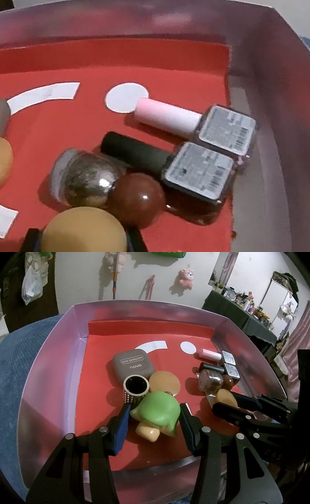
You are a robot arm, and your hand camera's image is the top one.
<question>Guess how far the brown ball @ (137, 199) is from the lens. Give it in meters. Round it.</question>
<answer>0.12 m</answer>
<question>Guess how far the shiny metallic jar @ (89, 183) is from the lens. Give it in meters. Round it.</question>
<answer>0.12 m</answer>
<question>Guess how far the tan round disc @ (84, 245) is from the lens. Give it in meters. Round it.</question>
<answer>0.10 m</answer>
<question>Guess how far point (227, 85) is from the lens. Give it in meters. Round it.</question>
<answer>0.21 m</answer>
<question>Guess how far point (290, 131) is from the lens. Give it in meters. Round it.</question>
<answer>0.15 m</answer>
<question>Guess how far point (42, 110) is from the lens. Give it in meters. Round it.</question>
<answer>0.20 m</answer>
